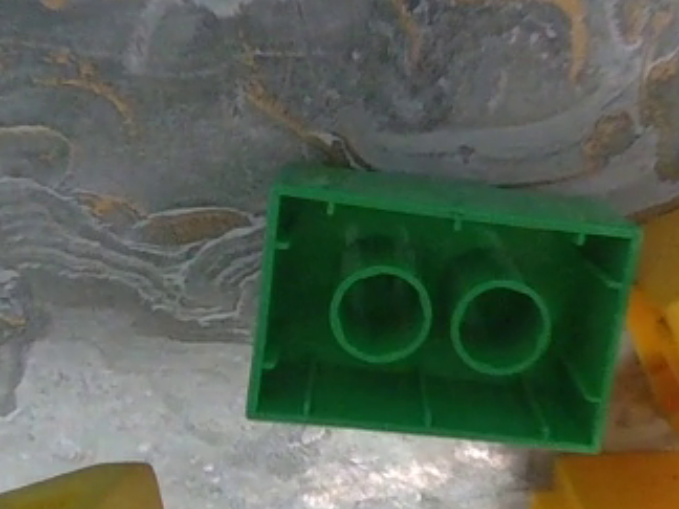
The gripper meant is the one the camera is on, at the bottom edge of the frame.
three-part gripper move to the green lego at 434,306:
right: 0.000m; up: 0.007m; forward: 0.030m
